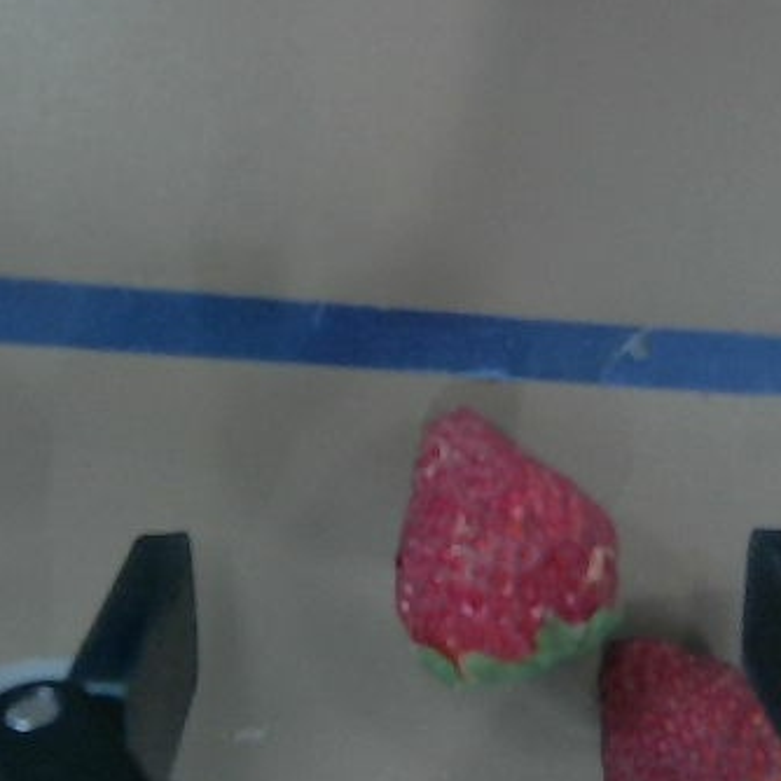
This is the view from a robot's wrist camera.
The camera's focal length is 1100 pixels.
width (the red strawberry located at column 508, row 550) (inches): 1.1
depth reading for the red strawberry located at column 508, row 550 (inches): 5.6
